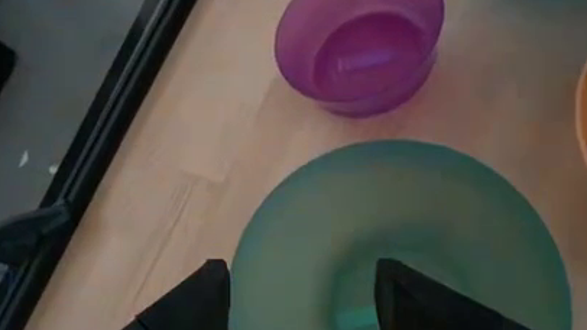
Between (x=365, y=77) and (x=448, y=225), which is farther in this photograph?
(x=365, y=77)

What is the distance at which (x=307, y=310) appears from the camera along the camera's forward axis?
27.7 cm

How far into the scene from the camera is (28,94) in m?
1.741

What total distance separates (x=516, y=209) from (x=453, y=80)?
5.07 inches

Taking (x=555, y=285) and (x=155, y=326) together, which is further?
(x=555, y=285)

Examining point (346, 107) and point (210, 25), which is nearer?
point (346, 107)

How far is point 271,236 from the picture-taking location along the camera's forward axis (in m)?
0.281

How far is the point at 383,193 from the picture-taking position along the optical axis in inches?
10.64

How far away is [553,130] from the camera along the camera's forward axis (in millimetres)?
303

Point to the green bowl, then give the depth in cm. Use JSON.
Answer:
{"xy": [378, 212], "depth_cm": 27.5}

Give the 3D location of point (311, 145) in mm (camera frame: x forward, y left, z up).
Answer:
(363, -13, 14)

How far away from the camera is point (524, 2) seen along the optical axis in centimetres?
34.5

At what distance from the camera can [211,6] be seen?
0.464 m

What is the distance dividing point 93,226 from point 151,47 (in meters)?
0.178

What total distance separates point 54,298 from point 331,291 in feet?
0.882

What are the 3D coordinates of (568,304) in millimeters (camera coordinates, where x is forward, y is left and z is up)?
(224, -131, -66)

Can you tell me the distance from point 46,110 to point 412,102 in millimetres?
1655

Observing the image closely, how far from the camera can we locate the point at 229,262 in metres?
0.351
